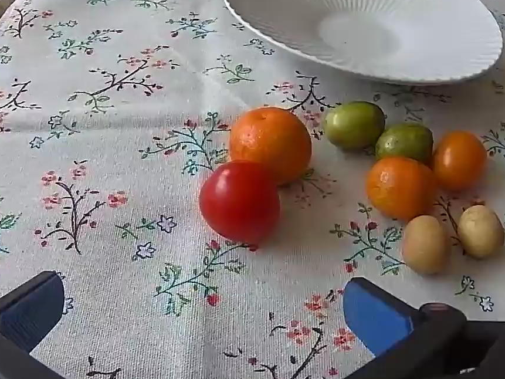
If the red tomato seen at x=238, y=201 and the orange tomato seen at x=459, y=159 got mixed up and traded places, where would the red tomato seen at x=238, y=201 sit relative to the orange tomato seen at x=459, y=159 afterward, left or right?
Right.
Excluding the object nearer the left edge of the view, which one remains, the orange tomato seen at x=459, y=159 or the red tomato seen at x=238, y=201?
The orange tomato.
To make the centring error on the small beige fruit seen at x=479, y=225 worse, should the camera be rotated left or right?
Left.
